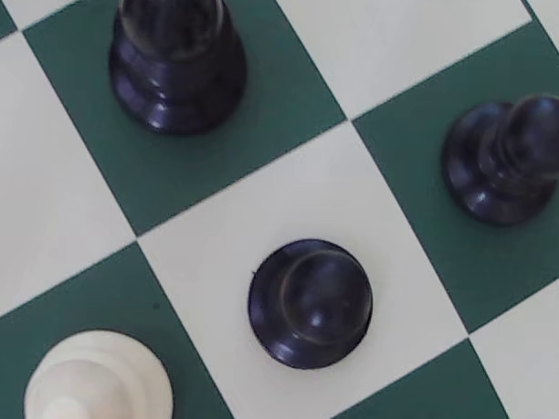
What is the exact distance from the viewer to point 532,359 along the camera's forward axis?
169 millimetres

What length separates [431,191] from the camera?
17.1cm

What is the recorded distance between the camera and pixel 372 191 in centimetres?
17.1

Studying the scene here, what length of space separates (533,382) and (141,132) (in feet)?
0.235

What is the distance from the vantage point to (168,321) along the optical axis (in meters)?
0.166

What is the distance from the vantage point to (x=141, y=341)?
16.5cm

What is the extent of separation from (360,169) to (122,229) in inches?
1.46

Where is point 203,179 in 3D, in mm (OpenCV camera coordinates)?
(-11, -4, 169)

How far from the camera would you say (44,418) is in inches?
5.36

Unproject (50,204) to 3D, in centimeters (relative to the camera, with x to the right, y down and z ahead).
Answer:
(-3.4, -0.1, 16.7)

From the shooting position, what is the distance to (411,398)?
0.549 ft

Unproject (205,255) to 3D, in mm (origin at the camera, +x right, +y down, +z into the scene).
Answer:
(-11, 7, 168)

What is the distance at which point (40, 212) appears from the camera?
0.166m

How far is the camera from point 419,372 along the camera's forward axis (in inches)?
6.61
